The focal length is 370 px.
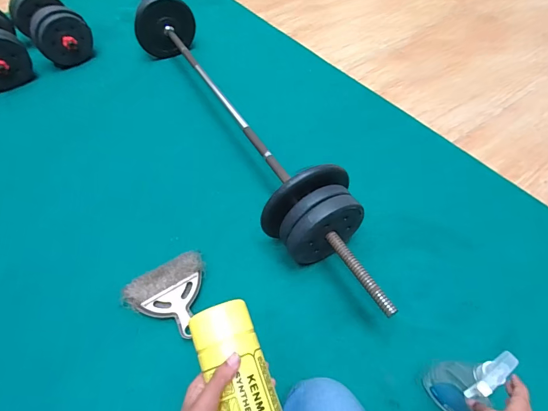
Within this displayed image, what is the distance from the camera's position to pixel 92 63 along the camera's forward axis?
136.1 cm

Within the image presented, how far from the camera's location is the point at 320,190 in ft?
2.421

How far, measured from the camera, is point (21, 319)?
3.147 ft

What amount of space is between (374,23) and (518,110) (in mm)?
638

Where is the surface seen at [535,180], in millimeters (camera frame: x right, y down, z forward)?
(692, -67, 972)

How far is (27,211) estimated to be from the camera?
1052mm

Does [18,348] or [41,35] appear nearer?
[18,348]

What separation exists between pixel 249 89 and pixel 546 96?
3.156 ft

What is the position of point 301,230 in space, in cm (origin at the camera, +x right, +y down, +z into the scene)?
(5.4, 4.8, 72.4)

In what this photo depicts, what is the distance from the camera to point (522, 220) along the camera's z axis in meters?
0.900

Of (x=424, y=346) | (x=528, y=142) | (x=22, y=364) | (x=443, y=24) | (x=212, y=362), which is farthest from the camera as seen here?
(x=443, y=24)

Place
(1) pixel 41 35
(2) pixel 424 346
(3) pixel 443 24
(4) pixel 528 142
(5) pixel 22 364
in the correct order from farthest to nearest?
(3) pixel 443 24
(1) pixel 41 35
(4) pixel 528 142
(5) pixel 22 364
(2) pixel 424 346

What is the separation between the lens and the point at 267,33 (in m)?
1.444

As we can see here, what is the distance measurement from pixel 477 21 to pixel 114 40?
4.705 ft

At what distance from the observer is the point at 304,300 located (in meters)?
0.784

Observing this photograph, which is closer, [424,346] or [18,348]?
[424,346]

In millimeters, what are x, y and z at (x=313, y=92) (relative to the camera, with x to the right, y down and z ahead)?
(132, -374, 1221)

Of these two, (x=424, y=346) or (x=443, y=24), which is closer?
(x=424, y=346)

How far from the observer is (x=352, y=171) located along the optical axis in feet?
3.322

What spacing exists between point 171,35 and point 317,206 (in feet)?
2.866

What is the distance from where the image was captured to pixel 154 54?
1.294 m

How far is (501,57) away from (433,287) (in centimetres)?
99.7

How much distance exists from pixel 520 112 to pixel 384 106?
42.1cm
